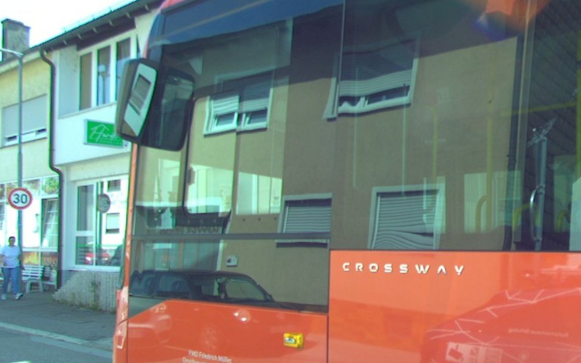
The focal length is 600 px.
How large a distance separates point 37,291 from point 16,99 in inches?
234

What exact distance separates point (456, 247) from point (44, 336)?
10243 millimetres

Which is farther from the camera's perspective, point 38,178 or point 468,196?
point 38,178

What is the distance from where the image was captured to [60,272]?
56.0 ft

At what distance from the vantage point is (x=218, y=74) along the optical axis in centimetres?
401

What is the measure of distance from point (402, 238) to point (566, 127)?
2.47 ft

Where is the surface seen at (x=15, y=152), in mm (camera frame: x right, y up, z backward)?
(-8323, 808, -20000)

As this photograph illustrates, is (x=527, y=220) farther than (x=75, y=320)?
No

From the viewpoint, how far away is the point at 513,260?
1882 millimetres

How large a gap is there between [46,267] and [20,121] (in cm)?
479

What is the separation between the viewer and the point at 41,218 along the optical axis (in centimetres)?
1858

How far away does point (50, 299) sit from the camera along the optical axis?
16.7 metres

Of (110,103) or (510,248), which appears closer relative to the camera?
(510,248)

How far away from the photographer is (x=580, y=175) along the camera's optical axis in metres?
1.81

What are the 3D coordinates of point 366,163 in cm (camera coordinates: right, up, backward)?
(33, 7, -258)

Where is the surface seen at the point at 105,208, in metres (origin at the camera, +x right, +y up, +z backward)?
(-5.40, -0.80, -18.80)

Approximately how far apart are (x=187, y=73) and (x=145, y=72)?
32cm

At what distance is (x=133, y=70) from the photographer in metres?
3.36

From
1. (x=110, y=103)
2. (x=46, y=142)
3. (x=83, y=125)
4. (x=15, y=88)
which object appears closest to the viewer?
(x=83, y=125)

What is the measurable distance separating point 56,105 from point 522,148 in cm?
1705

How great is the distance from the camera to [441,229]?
216cm

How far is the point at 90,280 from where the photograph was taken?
13954 millimetres

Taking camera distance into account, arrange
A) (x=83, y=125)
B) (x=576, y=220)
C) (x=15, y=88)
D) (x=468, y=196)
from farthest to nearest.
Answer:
1. (x=15, y=88)
2. (x=83, y=125)
3. (x=468, y=196)
4. (x=576, y=220)
